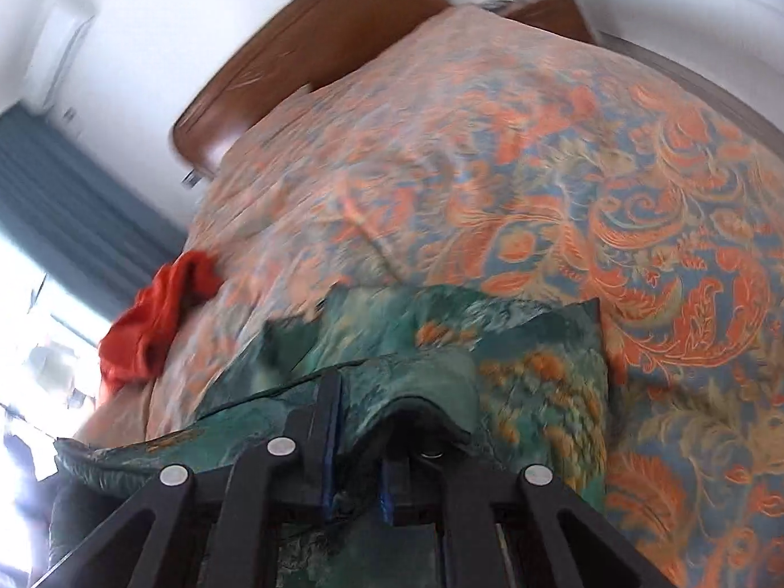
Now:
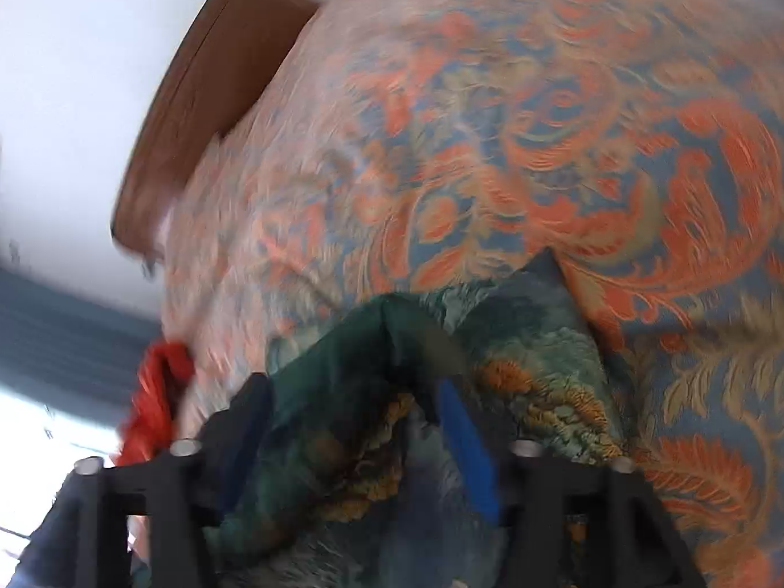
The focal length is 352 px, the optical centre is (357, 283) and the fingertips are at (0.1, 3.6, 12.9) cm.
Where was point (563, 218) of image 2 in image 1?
[613, 284]
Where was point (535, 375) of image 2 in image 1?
[567, 370]
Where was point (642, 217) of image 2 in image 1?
[666, 305]
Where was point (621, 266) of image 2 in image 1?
[641, 331]
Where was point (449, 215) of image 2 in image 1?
[527, 247]
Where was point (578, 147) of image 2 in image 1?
[642, 241]
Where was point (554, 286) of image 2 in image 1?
[594, 322]
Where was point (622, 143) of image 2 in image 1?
[672, 252]
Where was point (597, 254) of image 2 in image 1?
[627, 317]
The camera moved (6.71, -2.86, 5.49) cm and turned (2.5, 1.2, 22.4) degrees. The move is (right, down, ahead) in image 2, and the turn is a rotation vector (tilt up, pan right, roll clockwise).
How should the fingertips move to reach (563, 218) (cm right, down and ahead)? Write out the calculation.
Same point in image 1: (613, 284)
Lens distortion: too large to triangulate
Depth ≈ 17.9 cm
Right of the camera ≈ 12.2 cm
Down from the camera ≈ -3.9 cm
Offset = (right, down, depth) - fingertips = (12.2, -3.9, 17.9) - (0.1, 3.6, 12.9) = (12.1, -7.5, 5.0) cm
Is that point where the fingertips would close? no
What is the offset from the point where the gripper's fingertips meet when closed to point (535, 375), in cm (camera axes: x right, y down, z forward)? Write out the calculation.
Same point in image 1: (567, 370)
Lens distortion: too large to triangulate
Depth ≈ 14.1 cm
Right of the camera ≈ 8.1 cm
Down from the camera ≈ 4.2 cm
Offset = (right, down, depth) - fingertips = (8.1, 4.2, 14.1) - (0.1, 3.6, 12.9) = (8.0, 0.6, 1.2) cm
Is that point where the fingertips would close? no
